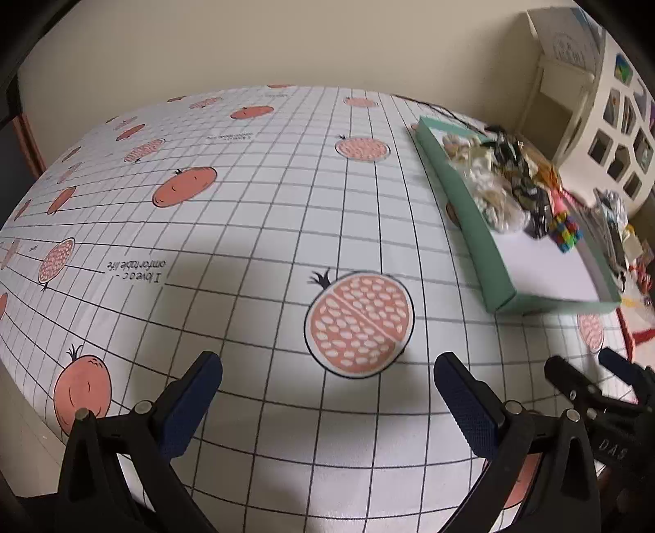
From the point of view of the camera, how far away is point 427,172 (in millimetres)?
242

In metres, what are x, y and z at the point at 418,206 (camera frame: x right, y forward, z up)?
(0.081, 0.206, 0.067)

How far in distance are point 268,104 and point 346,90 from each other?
0.614ft

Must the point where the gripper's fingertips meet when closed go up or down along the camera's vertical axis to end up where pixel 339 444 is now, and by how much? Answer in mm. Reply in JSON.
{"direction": "down", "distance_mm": 44}

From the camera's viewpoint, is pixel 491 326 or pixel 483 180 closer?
pixel 491 326

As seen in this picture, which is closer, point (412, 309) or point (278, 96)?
point (412, 309)

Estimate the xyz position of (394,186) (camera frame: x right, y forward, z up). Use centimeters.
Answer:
(6.4, 21.9, 9.0)

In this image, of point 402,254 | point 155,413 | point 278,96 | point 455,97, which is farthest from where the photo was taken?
point 455,97

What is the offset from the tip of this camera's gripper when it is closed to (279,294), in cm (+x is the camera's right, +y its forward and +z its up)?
(-2.8, 1.8, 2.7)

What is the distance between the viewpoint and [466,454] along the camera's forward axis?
9.9cm

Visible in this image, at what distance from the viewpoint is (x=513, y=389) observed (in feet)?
0.391

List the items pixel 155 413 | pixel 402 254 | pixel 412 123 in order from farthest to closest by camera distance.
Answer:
pixel 412 123, pixel 402 254, pixel 155 413

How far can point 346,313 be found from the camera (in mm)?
145

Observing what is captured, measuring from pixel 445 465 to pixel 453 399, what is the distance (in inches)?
2.17

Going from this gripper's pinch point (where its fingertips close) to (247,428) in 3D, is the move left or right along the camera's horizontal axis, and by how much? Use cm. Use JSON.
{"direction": "left", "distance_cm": 3.9}

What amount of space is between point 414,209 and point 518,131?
621 mm

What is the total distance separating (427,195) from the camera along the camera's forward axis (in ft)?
0.709

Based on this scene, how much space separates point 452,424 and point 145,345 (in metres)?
0.185

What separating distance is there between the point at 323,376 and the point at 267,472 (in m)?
0.059

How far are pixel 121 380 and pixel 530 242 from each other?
14.28 inches

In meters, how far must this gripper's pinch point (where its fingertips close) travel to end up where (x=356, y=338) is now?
0.018

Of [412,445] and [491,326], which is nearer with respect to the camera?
[412,445]

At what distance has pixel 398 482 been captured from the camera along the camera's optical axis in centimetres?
9.3

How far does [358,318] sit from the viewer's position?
0.143 metres

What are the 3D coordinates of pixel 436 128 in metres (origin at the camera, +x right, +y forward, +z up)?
(0.159, 0.289, 0.222)

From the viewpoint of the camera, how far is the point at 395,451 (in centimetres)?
10.2

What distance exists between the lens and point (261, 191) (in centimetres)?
20.3
